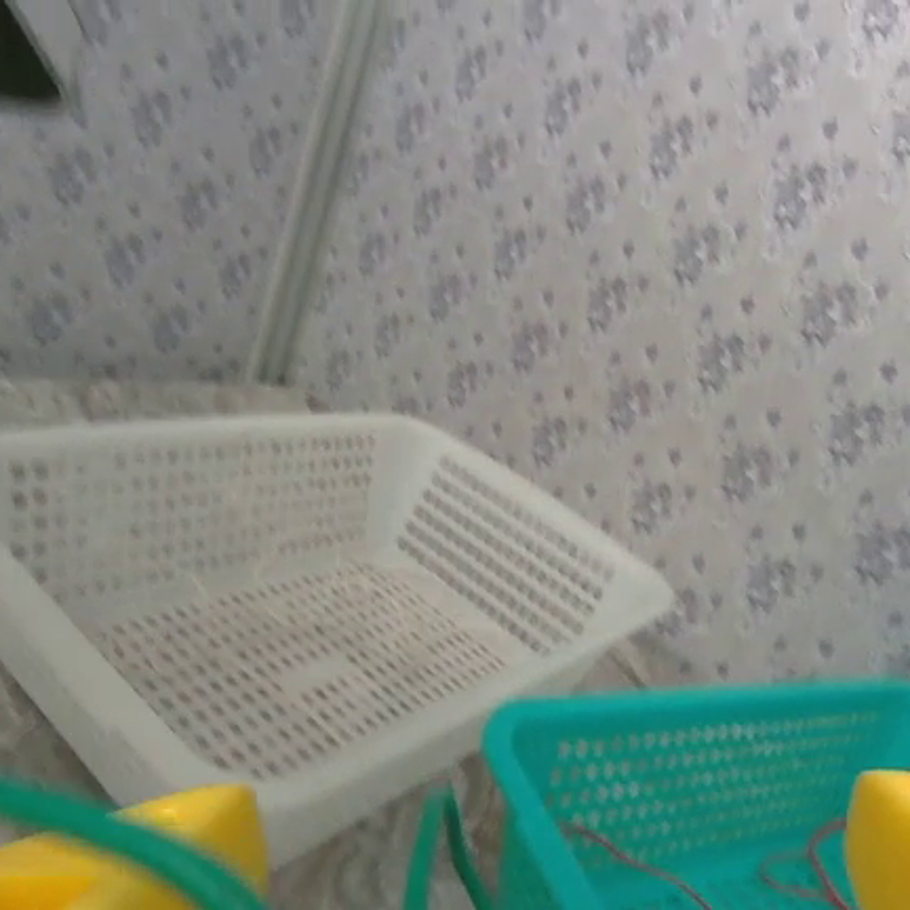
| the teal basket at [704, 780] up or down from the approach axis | down |
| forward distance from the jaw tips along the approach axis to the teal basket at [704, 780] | 0.265 m |
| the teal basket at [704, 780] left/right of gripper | right |
